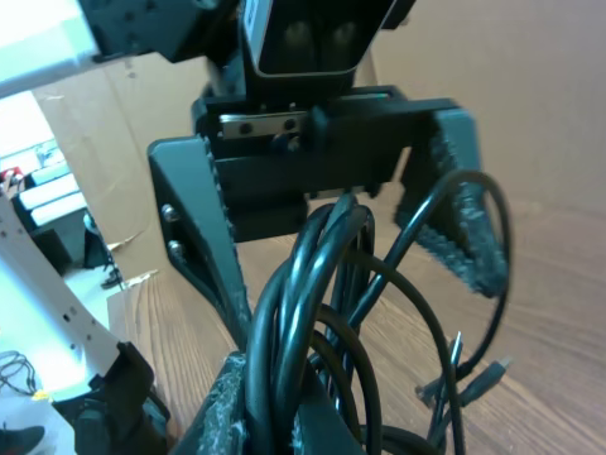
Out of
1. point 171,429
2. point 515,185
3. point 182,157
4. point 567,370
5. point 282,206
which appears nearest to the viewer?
point 182,157

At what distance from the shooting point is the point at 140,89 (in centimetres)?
84.9

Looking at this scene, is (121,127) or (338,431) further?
(121,127)

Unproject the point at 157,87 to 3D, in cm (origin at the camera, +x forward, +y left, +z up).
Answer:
(86.4, 31.5, 30.1)

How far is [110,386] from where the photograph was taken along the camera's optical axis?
0.384m

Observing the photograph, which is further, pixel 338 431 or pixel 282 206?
pixel 282 206

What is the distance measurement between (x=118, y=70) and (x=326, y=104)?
79.6 cm

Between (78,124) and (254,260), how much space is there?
45.8 centimetres

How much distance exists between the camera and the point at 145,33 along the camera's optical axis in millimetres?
222

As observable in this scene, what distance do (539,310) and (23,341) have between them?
591 mm

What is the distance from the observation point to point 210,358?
0.630 meters

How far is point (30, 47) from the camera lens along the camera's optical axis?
23.8 centimetres

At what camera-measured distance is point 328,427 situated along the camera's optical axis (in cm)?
6.3

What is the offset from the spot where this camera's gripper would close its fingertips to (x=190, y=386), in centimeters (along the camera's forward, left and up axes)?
(49.1, 15.9, -19.6)

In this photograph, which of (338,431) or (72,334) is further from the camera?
(72,334)

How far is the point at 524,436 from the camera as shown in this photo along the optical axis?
1.325 ft

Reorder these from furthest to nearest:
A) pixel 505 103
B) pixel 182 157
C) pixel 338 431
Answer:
pixel 505 103, pixel 182 157, pixel 338 431

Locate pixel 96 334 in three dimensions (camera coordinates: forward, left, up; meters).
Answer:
(0.392, 0.203, -0.105)

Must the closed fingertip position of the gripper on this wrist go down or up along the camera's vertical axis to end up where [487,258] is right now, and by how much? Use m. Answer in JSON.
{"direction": "up", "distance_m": 0.022}

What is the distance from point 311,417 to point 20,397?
100.34 inches

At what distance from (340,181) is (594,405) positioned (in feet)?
1.297

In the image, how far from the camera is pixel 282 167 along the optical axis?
7.48 inches

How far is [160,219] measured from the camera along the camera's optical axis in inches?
6.54

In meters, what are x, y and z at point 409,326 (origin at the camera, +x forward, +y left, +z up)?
(0.578, -0.148, -0.138)

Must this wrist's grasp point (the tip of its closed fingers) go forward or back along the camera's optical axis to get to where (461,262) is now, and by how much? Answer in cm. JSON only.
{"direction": "forward", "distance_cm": 7.9}

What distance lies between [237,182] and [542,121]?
0.705 metres

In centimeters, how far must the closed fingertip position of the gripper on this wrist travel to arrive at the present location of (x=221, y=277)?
4.9
